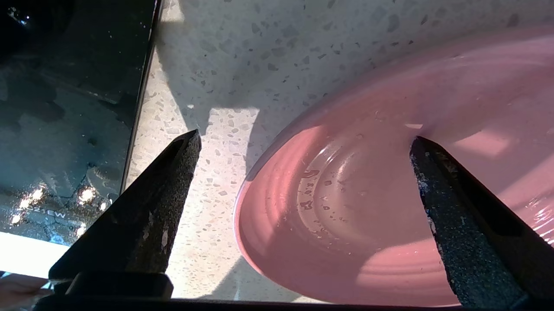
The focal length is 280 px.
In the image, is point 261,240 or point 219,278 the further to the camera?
point 219,278

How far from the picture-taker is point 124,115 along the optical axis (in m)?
0.11

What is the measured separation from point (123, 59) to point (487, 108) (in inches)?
5.37

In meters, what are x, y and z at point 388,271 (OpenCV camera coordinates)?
(0.076, 0.078, 0.193)

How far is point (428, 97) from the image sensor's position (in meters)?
0.10

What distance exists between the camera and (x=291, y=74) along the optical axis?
101mm

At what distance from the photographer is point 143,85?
0.10 m

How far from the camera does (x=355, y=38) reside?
0.09 metres

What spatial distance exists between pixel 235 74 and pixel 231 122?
2.2 centimetres

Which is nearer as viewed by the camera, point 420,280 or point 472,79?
point 472,79

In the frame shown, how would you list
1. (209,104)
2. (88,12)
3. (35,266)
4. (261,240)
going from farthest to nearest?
(35,266) > (261,240) > (209,104) > (88,12)

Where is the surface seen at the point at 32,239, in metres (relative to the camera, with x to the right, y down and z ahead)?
(-0.161, 0.053, 0.183)

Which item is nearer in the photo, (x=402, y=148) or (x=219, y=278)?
(x=402, y=148)

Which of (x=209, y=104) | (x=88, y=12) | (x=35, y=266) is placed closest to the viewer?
(x=88, y=12)

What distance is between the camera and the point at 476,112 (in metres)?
0.11

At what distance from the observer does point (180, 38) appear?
0.305 ft

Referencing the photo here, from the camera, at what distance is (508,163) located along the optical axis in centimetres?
12.9

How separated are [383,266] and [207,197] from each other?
0.414 ft

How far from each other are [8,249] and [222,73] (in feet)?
0.69

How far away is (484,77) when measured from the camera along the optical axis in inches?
3.75

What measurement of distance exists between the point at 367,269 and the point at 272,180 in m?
0.11

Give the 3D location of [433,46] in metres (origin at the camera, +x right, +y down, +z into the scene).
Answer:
(0.054, -0.039, 0.096)

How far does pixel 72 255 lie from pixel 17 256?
0.20m
